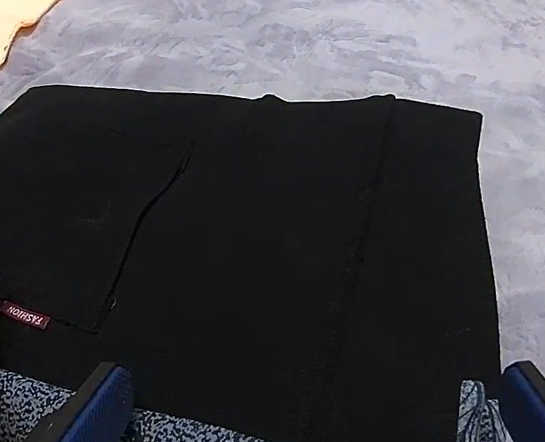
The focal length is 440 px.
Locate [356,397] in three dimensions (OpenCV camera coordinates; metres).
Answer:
(0.024, 0.051, 0.116)

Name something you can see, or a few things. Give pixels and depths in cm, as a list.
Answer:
- small red label (25, 315): 13.4 cm
- pants (254, 241): 15.3 cm

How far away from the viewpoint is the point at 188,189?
171 millimetres

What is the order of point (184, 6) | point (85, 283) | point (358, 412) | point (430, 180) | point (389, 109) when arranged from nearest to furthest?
1. point (358, 412)
2. point (85, 283)
3. point (430, 180)
4. point (389, 109)
5. point (184, 6)

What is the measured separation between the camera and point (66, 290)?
14.2 centimetres

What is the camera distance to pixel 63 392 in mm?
115

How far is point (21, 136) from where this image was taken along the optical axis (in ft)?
0.653

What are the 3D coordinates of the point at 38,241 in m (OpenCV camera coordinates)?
(-0.094, 0.007, 0.157)

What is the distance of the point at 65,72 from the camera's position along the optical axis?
0.322 m

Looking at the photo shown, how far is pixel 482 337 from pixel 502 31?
37.2 cm

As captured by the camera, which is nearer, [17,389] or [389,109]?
[17,389]

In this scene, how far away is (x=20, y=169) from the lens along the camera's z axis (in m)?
0.183

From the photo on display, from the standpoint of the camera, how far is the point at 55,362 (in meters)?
0.122

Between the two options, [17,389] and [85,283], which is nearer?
[17,389]

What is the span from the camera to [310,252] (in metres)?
0.149

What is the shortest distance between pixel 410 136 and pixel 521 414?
0.128 m

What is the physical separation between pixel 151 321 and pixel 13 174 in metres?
0.111
